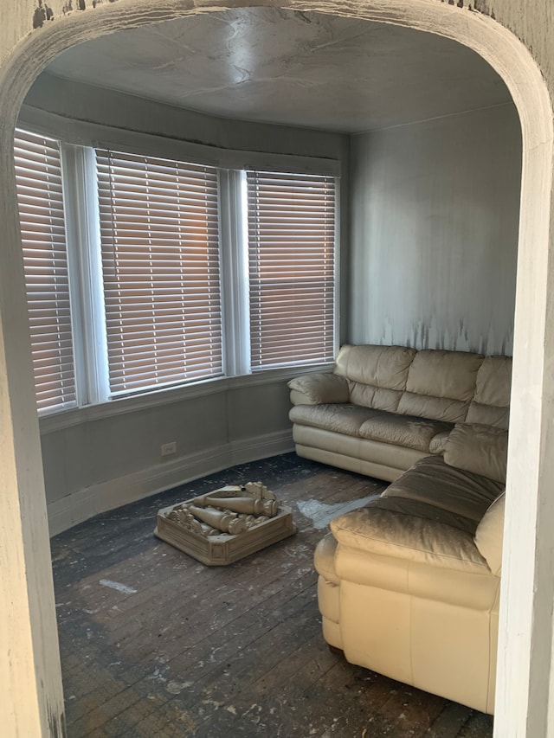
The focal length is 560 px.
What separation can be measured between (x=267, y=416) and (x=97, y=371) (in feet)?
5.55

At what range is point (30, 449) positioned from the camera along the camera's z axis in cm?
129

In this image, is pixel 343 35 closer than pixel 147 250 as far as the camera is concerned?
Yes

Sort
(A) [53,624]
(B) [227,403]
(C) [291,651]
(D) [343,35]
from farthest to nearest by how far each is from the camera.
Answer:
(B) [227,403], (D) [343,35], (C) [291,651], (A) [53,624]

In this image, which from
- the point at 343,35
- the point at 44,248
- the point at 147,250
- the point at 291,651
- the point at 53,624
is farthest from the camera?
the point at 147,250

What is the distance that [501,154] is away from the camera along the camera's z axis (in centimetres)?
419

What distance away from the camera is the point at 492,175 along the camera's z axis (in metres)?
4.28

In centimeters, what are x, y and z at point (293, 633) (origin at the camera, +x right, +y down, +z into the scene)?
(7, 117, 246)

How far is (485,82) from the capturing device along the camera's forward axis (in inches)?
141

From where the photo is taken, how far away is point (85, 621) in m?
2.56

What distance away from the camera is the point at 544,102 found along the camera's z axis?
101 centimetres

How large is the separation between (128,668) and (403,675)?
1.09m

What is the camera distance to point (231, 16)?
2.53 meters

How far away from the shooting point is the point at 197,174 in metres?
4.22

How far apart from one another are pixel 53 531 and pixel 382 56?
338 cm

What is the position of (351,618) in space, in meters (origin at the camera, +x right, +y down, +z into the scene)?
(0.28, 0.94, 2.10)

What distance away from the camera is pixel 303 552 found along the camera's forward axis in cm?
316

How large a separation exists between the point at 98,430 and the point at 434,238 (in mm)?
3106

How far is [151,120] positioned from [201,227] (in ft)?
2.67

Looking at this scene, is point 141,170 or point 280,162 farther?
point 280,162

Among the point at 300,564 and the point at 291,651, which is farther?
the point at 300,564

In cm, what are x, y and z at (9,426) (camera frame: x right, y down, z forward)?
(-59, 13, 123)

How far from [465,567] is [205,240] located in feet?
10.6
